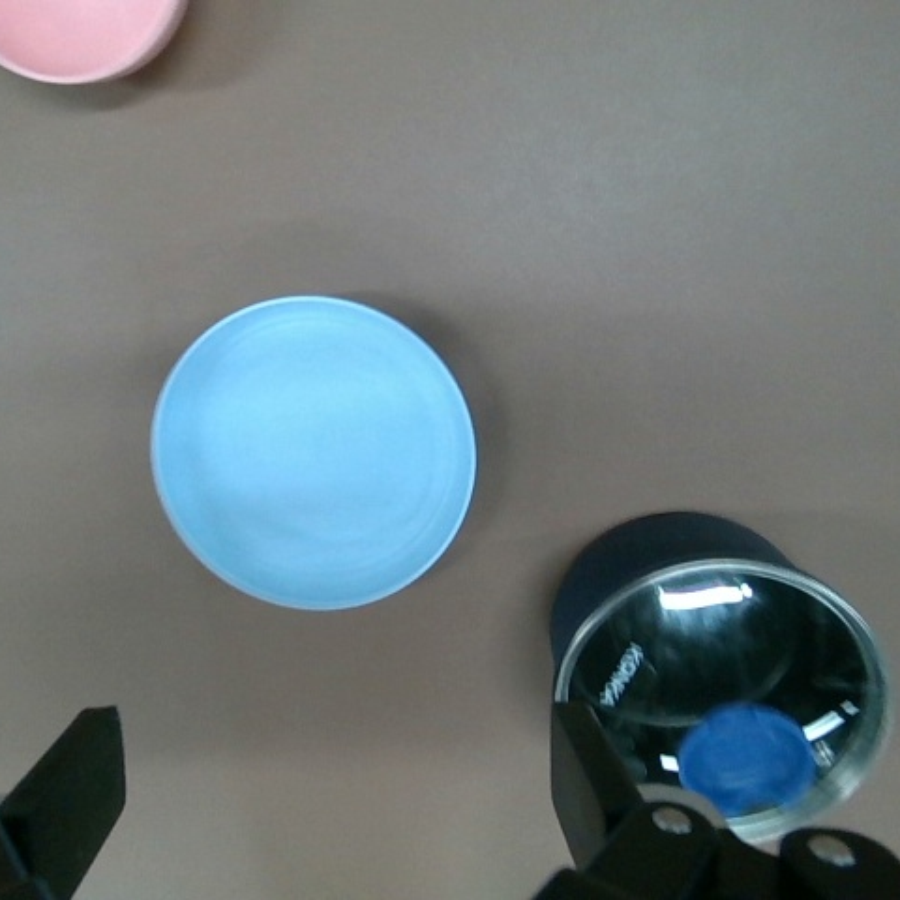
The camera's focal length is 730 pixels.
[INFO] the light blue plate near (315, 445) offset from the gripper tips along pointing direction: 30.6 cm.
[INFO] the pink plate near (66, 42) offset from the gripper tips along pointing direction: 27.9 cm.
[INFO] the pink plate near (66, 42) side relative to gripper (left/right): Left.
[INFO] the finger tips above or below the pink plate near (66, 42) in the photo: Below.
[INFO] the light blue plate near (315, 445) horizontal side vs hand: Left.
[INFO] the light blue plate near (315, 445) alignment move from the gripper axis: Left by 3.1 cm, then up by 2.9 cm.
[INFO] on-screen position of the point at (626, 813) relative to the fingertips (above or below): Below.
